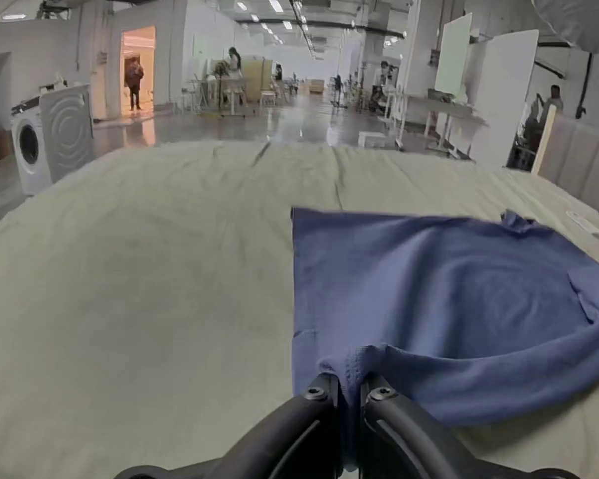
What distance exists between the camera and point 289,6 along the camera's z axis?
239.73 inches

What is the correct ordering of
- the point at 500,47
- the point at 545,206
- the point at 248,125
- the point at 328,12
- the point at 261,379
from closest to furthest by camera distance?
the point at 261,379, the point at 545,206, the point at 500,47, the point at 248,125, the point at 328,12

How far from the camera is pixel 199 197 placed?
0.557m

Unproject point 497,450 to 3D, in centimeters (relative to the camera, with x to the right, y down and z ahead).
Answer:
(15.4, 17.5, 14.7)

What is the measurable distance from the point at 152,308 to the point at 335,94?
299.19 inches

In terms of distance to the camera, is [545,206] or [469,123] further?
[469,123]

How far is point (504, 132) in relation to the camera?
2347 millimetres

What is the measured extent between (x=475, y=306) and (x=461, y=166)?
0.882 meters

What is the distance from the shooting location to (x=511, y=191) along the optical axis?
758mm

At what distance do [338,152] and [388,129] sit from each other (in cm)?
452.2

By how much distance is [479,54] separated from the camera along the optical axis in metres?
2.835

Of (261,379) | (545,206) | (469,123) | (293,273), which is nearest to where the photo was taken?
(261,379)

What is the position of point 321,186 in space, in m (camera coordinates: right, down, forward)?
(0.049, -0.121, 0.631)

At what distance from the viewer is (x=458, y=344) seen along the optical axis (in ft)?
0.775

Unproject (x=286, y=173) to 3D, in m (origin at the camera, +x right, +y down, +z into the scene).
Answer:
(-0.036, -0.164, 0.700)

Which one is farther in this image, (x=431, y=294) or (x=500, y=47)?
(x=500, y=47)

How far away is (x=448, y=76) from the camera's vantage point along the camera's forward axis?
3.370m

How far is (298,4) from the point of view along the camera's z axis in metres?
6.091

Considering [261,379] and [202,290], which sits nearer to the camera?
[261,379]

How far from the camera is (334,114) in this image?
18.891 feet

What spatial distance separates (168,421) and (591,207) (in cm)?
139.6

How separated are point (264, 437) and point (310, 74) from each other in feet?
26.599

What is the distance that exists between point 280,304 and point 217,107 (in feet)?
20.506
